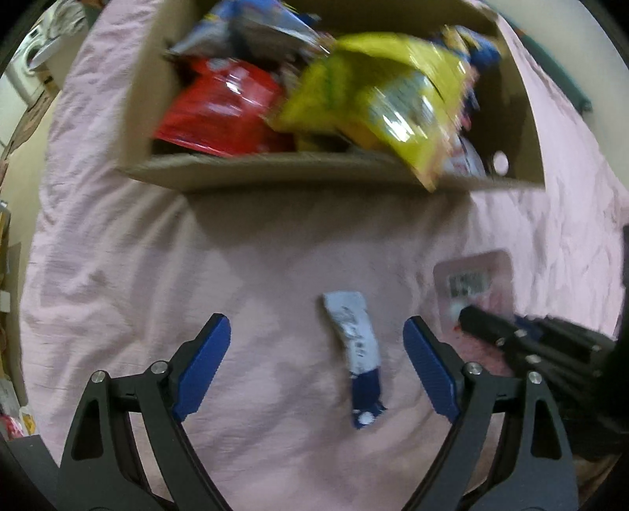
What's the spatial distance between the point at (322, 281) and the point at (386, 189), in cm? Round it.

9 cm

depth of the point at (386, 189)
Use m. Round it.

0.18 m

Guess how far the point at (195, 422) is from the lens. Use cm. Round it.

11 cm

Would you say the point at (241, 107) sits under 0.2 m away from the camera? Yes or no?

yes

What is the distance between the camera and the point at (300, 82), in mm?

103 mm

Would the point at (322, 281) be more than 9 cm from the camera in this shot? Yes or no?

yes

